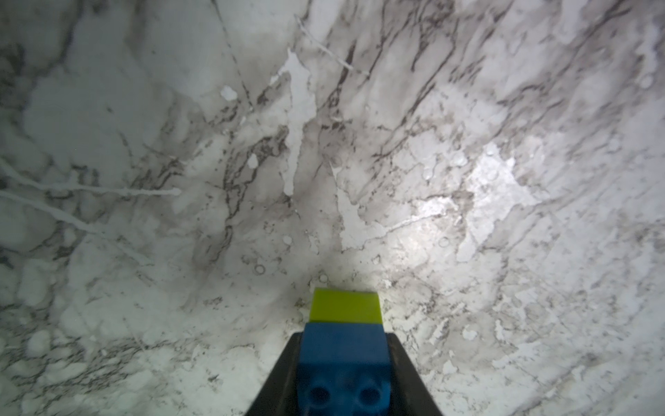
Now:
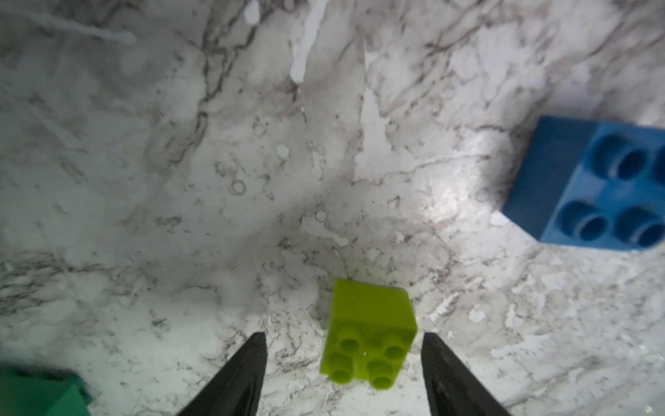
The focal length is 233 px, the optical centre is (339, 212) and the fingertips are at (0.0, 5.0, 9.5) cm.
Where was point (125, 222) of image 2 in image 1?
[183, 307]
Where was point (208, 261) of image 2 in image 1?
[245, 325]
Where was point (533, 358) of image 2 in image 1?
[533, 363]
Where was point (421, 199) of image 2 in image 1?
[397, 253]
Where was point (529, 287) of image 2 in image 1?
[507, 304]
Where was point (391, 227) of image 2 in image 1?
[379, 277]
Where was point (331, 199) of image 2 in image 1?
[328, 265]
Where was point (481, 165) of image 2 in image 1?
[436, 222]
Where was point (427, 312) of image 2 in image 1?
[426, 337]
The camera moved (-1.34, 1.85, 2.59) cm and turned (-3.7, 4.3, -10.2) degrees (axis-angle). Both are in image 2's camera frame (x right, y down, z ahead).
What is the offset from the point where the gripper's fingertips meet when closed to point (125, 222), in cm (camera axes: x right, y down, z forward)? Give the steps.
In image 1: (183, 307)
Lens distortion: small, but non-square pixels can throw off triangulation
Depth: about 8.7 cm
Right of the camera = (x - centre x) * depth / focal length = (125 - 339) * 8.7 / 233 = -8.0 cm
Down from the camera = (y - centre y) * depth / focal length = (222 - 212) * 8.7 / 233 = 0.4 cm
From the fingertips = (right, down, depth) - fingertips = (-8.0, 0.4, 8.7) - (0.0, 5.0, 9.5) = (-8.0, -4.6, -0.8) cm
If I closed now, would that point be between the fingertips? no
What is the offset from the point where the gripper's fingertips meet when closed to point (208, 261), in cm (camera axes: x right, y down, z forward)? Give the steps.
In image 1: (245, 325)
Lens distortion: small, but non-square pixels can throw off triangulation
Depth: about 9.4 cm
Right of the camera: about -5.3 cm
Down from the camera: about 1.8 cm
From the fingertips = (right, down, depth) - fingertips = (-5.3, 1.8, 9.4) - (0.0, 5.0, 9.5) = (-5.3, -3.2, -0.1) cm
If I closed now, would that point be between the fingertips? no
